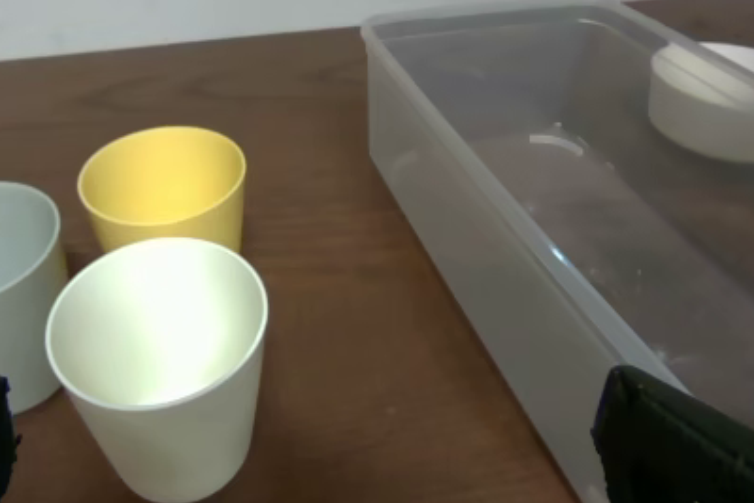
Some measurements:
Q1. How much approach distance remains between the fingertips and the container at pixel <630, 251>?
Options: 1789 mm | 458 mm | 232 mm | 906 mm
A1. 232 mm

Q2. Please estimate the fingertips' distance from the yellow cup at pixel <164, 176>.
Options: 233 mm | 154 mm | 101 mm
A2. 233 mm

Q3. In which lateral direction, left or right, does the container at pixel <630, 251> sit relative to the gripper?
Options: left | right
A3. right

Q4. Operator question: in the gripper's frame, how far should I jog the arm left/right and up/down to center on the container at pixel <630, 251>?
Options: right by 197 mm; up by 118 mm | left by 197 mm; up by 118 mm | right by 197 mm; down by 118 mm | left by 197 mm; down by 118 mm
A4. right by 197 mm; down by 118 mm

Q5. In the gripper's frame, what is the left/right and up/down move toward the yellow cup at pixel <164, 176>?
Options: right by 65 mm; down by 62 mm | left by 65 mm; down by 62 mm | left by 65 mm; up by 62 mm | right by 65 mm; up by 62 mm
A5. left by 65 mm; down by 62 mm

